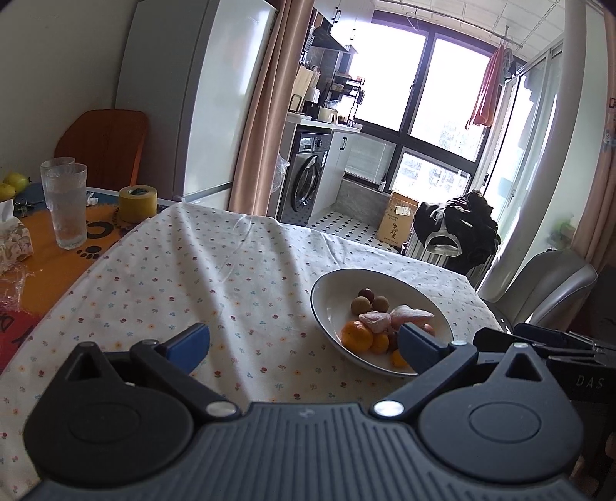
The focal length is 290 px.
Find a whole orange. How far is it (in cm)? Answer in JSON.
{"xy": [356, 336], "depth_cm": 31.5}
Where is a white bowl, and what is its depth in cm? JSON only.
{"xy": [332, 295], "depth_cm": 40.1}
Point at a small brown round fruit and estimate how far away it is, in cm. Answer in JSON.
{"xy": [360, 305], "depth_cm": 39.3}
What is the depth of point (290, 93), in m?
1.202
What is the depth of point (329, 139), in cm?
209.4
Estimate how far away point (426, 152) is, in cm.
251.1
